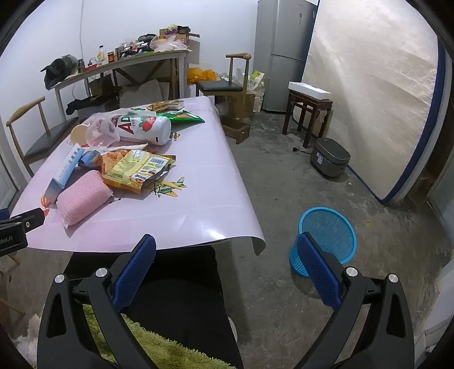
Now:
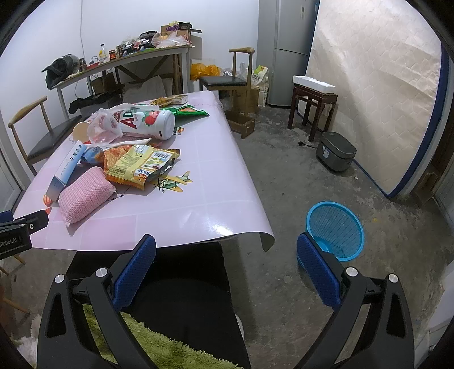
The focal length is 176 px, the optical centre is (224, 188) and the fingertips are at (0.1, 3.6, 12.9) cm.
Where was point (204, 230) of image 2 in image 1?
[197, 233]
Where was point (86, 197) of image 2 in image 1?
[84, 200]
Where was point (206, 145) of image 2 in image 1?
[200, 151]
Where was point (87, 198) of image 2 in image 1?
[85, 201]
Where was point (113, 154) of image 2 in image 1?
[111, 158]
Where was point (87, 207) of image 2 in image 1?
[85, 210]
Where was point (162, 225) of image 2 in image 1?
[158, 228]
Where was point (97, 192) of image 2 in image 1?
[95, 195]
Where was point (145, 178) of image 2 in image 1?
[142, 183]
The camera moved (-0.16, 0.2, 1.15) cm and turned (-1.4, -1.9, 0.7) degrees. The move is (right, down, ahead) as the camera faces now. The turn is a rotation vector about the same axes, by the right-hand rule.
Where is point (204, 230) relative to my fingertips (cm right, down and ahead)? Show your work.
In image 1: (197, 233)
Lens distortion: small
Without the rotation = (197, 233) rotated by (1.4, 1.9, -0.7) degrees = (204, 229)
Disparity in y = 229 - 230 = -1 px, too small to triangulate
Estimated depth ~ 20.4 cm
Right of the camera ~ -2.4 cm
Down from the camera ~ 5.0 cm
Offset = (right, down, depth) - fingertips = (-2.4, 5.0, 20.4) - (0.1, 3.6, 12.9) = (-2.5, 1.4, 7.5) cm
Would the fingertips close on that exact spot? no
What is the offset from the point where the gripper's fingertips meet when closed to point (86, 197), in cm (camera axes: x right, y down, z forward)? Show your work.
In image 1: (84, 200)
Lens distortion: too large to triangulate
Estimated depth ~ 20.2 cm
Right of the camera ~ -20.8 cm
Down from the camera ~ 1.3 cm
Offset = (right, down, depth) - fingertips = (-20.8, 1.3, 20.2) - (0.1, 3.6, 12.9) = (-20.9, -2.3, 7.3) cm
Would the fingertips close on that exact spot? no
